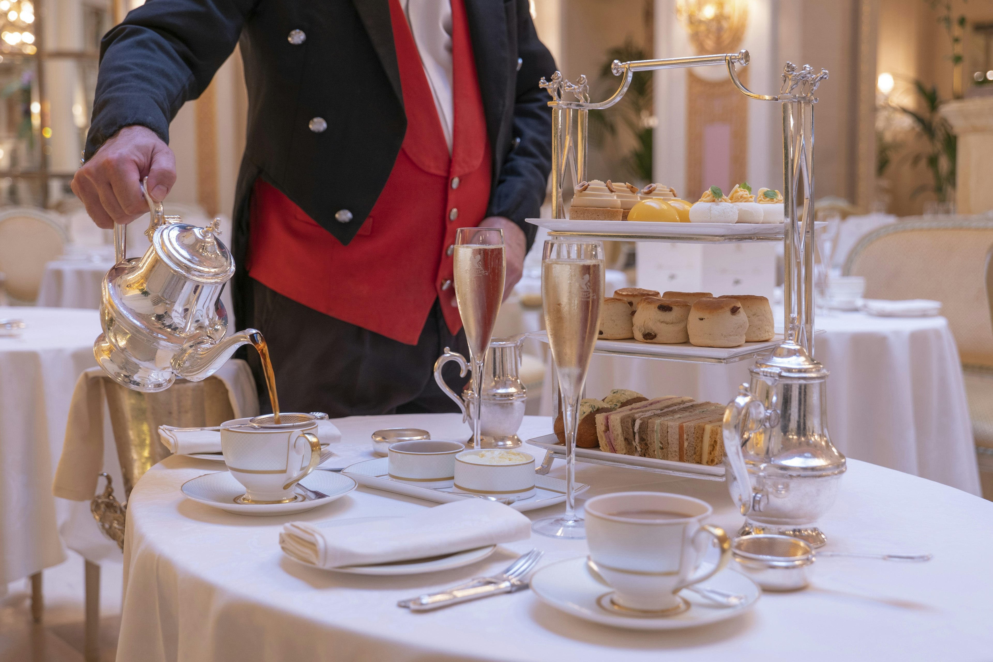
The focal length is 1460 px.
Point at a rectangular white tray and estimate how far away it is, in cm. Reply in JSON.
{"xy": [662, 230], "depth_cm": 126.7}
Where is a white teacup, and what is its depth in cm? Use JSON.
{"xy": [651, 547], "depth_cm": 93.6}
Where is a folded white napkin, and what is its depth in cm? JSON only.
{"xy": [406, 534], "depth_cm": 104.6}
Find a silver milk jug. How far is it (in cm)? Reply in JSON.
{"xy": [782, 447], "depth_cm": 111.9}
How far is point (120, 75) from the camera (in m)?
1.46
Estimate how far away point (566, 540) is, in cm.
113.4
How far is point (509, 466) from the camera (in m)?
1.23
